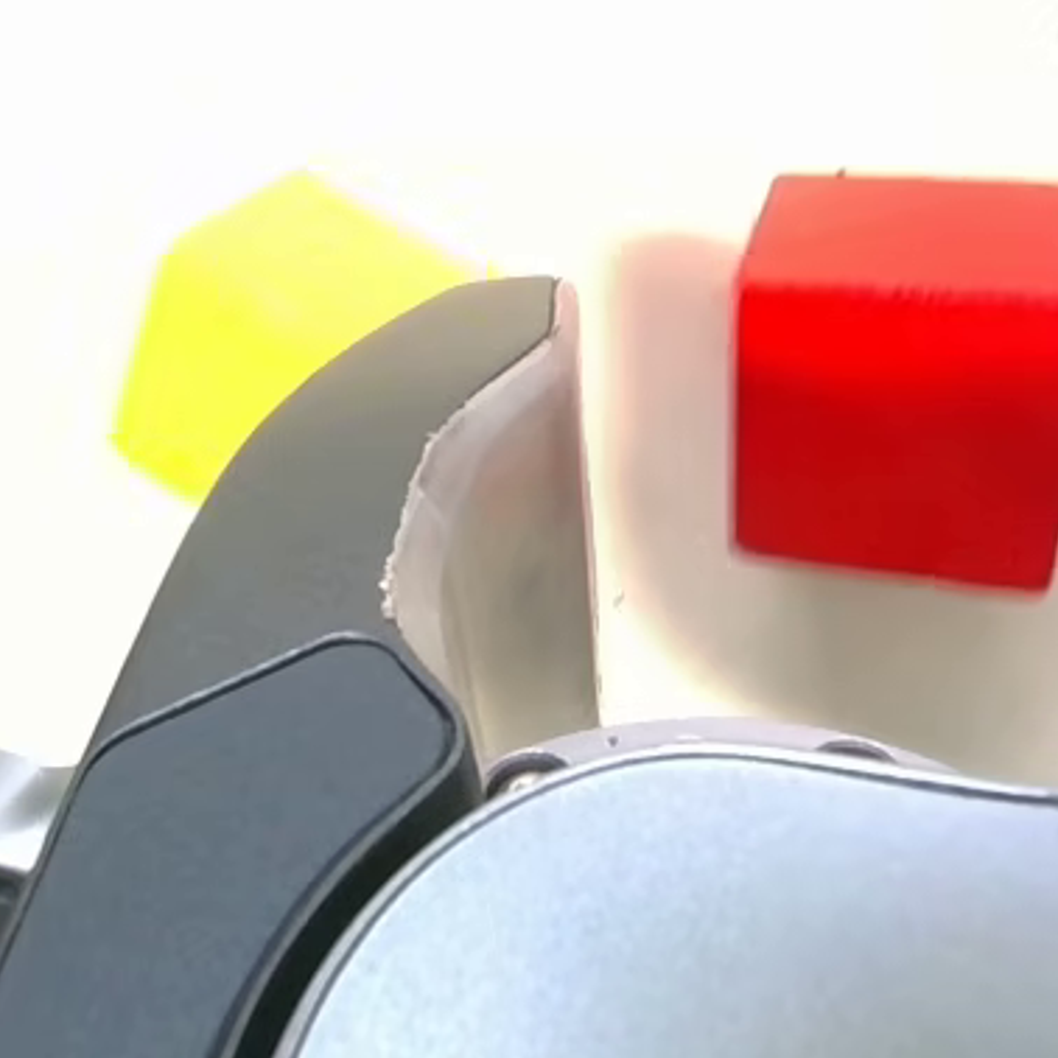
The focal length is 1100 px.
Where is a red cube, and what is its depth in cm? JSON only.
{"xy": [916, 379], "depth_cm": 12.8}
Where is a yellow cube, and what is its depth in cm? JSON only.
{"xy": [256, 351], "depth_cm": 15.1}
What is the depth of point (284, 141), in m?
0.181
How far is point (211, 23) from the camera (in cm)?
17.5
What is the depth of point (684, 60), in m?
0.155
